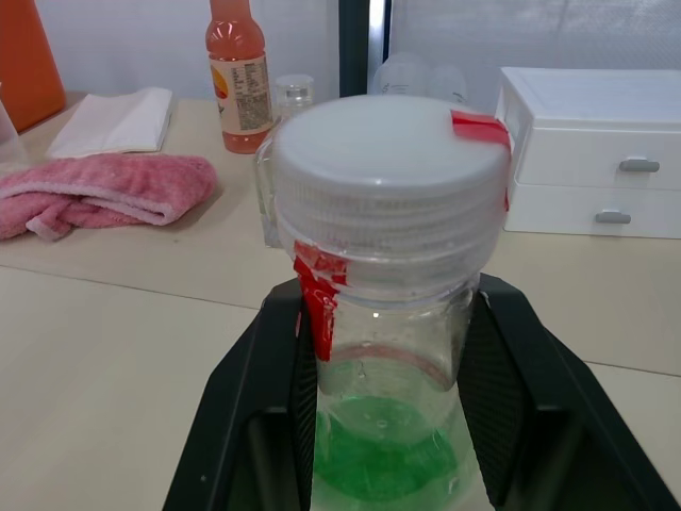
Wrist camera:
[request] the depth at point 351,485?
[reply] 3.9 inches.
[request] Could you estimate how far point 226,143 is from the camera?
[reply] 19.6 inches.
[request] Which of these two is further from the camera: point 472,56, point 189,153?
[reply] Point 472,56.
[request] which of point 353,136 and point 499,43 does the camera see from farther away
[reply] Point 499,43.
[request] What distance separates point 71,265 from the camera?
[reply] 13.4 inches.
